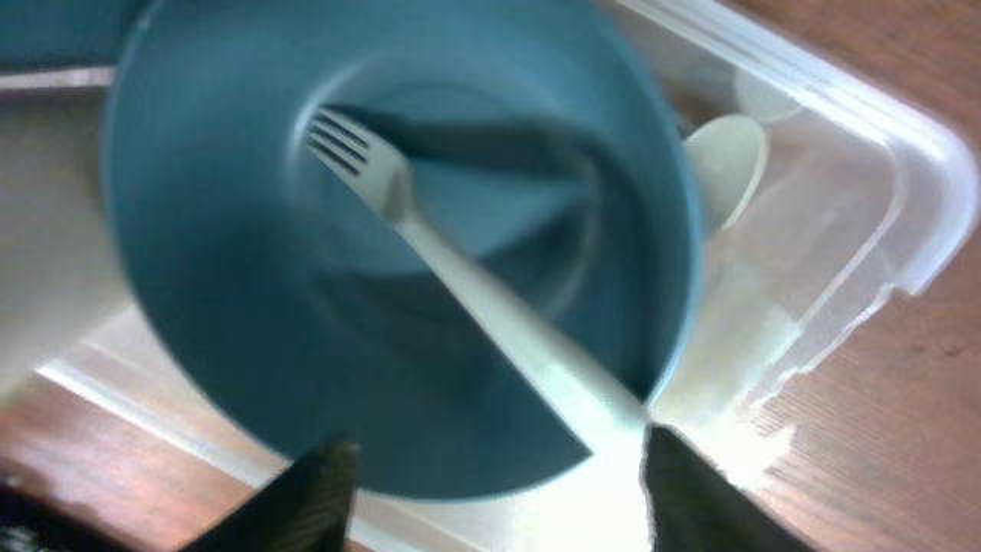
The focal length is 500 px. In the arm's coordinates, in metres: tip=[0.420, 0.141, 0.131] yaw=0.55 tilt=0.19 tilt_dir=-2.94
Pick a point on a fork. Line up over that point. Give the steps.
Fork: at (477, 279)
Where the gripper would land: (521, 324)
Offset right in the image ≈ -0.016 m
Offset up in the image ≈ 0.009 m
Image right, in the arm's axes = (cos(yaw), sin(yaw)) = (cos(0.55), sin(0.55)) = (0.853, 0.523)
Image up, in the arm's axes = (-sin(yaw), cos(yaw)) = (-0.523, 0.853)
Move = offset right · image right + offset up · image up = -0.016 · (0.853, 0.523) + 0.009 · (-0.523, 0.853) = (-0.018, -0.001) m
New position = tip + move = (0.420, 0.141) + (-0.018, -0.001) = (0.402, 0.140) m
Distance to move = √((-0.018)² + (-0.001)²) = 0.018 m
Lined up already (within 0.02 m)? 0.018 < 0.02, so yes
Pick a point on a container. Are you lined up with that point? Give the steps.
Container: at (874, 183)
Where the gripper would land: (521, 324)
Offset right in the image ≈ 0.124 m
Offset up in the image ≈ 0.033 m
Image right, in the arm's axes = (cos(yaw), sin(yaw)) = (cos(0.55), sin(0.55)) = (0.853, 0.523)
Image up, in the arm's axes = (-sin(yaw), cos(yaw)) = (-0.523, 0.853)
Move = offset right · image right + offset up · image up = 0.124 · (0.853, 0.523) + 0.033 · (-0.523, 0.853) = (0.089, 0.093) m
New position = tip + move = (0.420, 0.141) + (0.089, 0.093) = (0.509, 0.234) m
Distance to move = √(0.089² + 0.093²) = 0.129 m
Lined up (within 0.02 m)? 0.129 ≥ 0.02, so no
